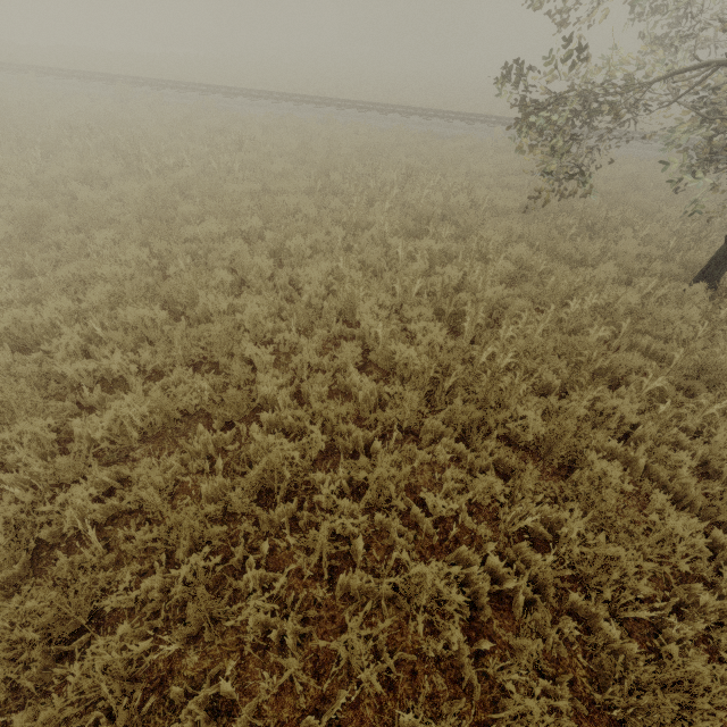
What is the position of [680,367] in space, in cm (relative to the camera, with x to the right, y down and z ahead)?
(502, 6, 575)

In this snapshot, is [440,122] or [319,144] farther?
[440,122]

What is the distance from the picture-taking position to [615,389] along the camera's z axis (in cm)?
580

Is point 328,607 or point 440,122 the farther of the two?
point 440,122

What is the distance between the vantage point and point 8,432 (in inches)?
153

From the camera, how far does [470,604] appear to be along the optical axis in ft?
11.3

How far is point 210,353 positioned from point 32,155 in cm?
1109

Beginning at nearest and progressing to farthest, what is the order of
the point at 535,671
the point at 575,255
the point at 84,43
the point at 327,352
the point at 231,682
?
1. the point at 231,682
2. the point at 535,671
3. the point at 327,352
4. the point at 575,255
5. the point at 84,43

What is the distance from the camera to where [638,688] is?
298 centimetres

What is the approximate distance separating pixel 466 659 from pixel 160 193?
34.6ft

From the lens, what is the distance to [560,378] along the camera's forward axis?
18.1ft

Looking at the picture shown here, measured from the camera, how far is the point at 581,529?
3.59m

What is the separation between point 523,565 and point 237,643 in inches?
105

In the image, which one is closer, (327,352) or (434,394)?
(434,394)

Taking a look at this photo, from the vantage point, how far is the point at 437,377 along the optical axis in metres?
5.11

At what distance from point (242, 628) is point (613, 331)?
6834 millimetres

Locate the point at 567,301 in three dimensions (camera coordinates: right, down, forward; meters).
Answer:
(3.90, -1.18, 6.95)

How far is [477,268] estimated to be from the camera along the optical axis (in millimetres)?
6914

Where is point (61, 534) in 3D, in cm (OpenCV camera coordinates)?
(-300, 170, 362)

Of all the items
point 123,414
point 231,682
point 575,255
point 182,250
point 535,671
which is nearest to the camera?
point 231,682
